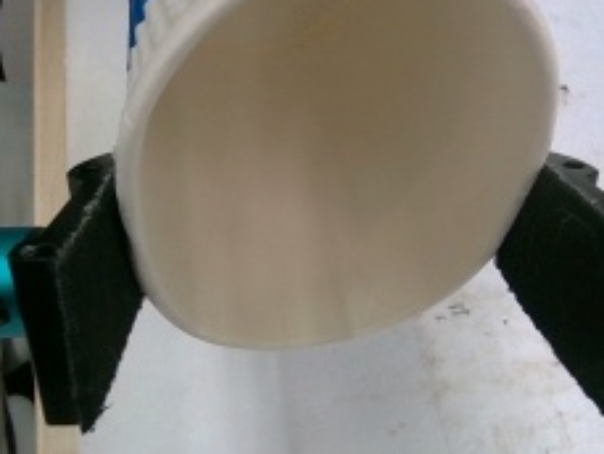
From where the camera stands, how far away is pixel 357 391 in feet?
0.765

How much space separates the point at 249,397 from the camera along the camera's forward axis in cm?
22.6

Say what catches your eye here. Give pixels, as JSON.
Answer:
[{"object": "cup", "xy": [328, 141]}]

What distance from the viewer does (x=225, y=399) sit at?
0.737 ft

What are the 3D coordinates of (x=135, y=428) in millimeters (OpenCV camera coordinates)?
(-63, 77, 216)

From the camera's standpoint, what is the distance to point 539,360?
24.9 cm

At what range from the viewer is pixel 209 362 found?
23.0 centimetres

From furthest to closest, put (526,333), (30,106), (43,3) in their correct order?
(30,106), (43,3), (526,333)

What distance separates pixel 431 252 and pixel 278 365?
141 millimetres

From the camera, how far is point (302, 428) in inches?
8.83

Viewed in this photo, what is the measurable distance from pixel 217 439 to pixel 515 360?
0.129m

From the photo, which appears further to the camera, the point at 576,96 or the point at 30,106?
the point at 30,106

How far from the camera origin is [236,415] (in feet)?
0.731

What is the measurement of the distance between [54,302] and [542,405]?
22.4cm

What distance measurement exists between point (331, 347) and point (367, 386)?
0.021 m

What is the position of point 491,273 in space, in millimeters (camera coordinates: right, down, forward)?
(86, 21, 263)

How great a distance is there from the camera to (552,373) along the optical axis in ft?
0.813

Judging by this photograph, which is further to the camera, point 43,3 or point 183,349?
point 43,3
